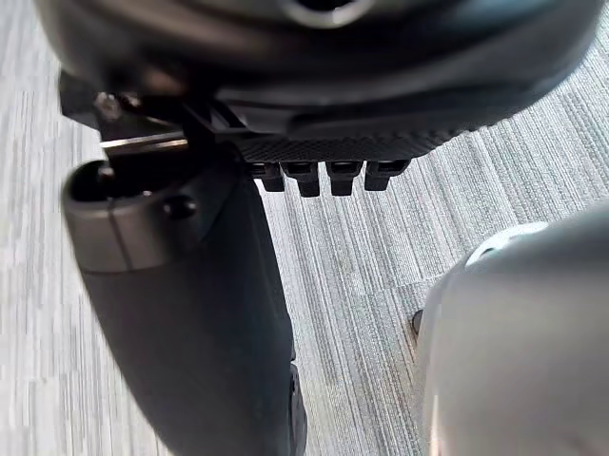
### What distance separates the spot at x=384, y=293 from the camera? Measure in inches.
approximately 22.6 inches

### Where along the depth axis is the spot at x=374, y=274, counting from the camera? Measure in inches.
approximately 23.2 inches

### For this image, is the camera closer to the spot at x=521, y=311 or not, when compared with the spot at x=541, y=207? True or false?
true

